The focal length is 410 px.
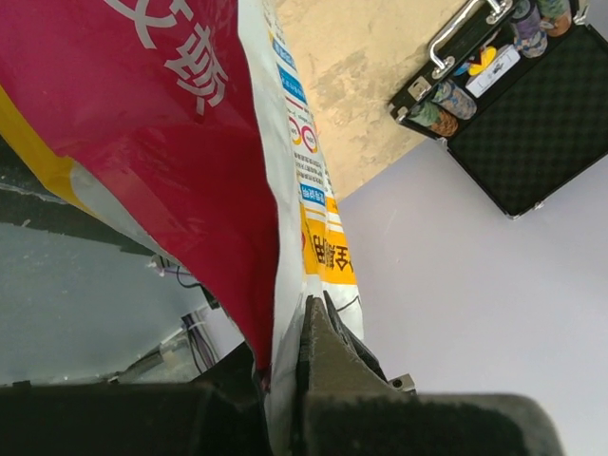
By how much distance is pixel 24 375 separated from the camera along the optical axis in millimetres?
751

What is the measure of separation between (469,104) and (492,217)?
0.763ft

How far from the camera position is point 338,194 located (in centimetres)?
84.2

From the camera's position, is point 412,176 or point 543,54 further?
point 412,176

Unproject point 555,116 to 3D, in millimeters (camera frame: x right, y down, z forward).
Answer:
(443, -197, 693)

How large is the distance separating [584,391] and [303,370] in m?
0.85

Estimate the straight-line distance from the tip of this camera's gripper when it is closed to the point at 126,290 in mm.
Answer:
615

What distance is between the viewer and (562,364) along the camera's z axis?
2.363ft

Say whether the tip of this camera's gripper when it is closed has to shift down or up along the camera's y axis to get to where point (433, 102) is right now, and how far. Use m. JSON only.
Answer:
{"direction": "up", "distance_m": 0.220}

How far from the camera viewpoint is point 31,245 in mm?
473

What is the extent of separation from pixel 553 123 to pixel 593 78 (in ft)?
0.29

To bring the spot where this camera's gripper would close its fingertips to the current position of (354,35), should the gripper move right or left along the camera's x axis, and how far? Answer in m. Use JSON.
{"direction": "right", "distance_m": 0.059}

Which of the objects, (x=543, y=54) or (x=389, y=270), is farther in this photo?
(x=389, y=270)

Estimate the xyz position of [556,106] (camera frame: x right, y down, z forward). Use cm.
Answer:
(44.3, -21.3, 69.0)

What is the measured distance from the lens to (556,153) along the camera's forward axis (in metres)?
0.70

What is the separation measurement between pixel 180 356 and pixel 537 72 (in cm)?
100.7

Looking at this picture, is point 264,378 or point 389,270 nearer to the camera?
point 264,378

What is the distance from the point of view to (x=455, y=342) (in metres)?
0.79

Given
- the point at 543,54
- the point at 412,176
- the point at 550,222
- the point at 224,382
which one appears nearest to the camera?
the point at 224,382

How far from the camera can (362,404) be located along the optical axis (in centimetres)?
3.2

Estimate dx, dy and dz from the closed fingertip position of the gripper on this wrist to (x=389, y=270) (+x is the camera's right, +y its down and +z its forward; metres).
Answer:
(0.182, 0.063, 0.703)

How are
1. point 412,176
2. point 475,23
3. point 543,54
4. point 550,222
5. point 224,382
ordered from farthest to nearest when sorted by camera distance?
point 412,176, point 550,222, point 543,54, point 475,23, point 224,382

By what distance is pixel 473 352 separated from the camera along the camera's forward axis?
2.544 ft

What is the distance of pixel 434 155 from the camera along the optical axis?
0.85m

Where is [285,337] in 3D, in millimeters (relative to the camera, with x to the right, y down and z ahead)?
(-4, 26, 96)

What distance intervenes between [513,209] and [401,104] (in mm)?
326

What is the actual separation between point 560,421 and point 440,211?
446mm
